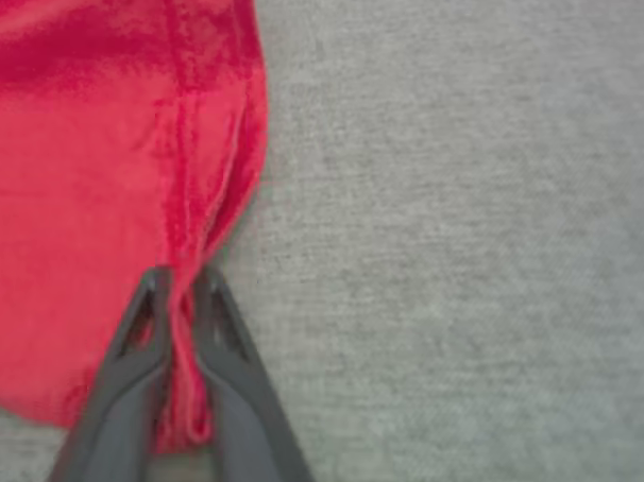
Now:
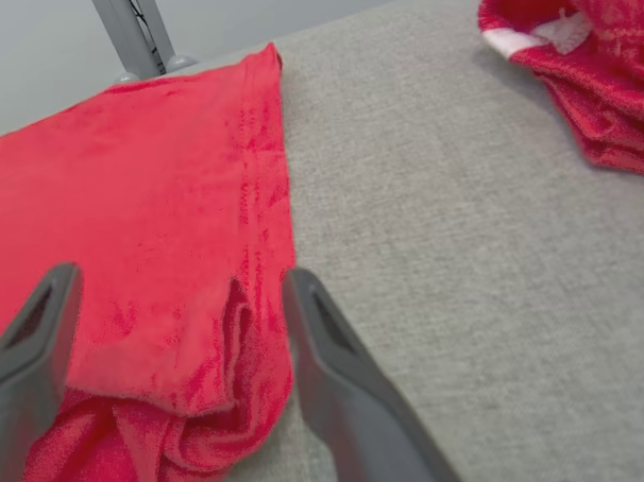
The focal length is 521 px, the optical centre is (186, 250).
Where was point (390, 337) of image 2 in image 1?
[420, 45]
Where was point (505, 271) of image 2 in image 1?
[535, 7]
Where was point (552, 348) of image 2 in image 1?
[581, 63]
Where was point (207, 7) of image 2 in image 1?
out of view
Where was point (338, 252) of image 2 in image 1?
out of view
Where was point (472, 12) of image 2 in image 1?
out of view
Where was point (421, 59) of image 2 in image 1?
out of view
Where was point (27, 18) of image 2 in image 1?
out of view
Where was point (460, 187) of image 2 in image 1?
out of view
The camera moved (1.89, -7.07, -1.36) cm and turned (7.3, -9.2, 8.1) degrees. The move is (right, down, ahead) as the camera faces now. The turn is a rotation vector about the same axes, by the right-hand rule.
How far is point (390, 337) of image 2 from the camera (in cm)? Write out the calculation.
Same point in image 1: (420, 45)
Lens distortion: small
With the camera's turn undone = (420, 45) rotated by (-7.3, 9.2, -8.1) degrees = (486, 67)
Parallax in y = 67 − 337 = -270 px
Pixels from centre = 67 − 250 = -183 px
Depth = (focal length × move down − pixels from centre × move ahead) / parallax = (521 × (-7.07) − (-183) × (-1.36)) / (-270) = (-3683.47 − 248.88) / (-270) = -3932.35 / (-270) = 14.6 cm
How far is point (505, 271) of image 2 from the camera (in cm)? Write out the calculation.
Same point in image 1: (535, 7)
Lens distortion: too large to triangulate
Estimated depth ≈ 14.7 cm
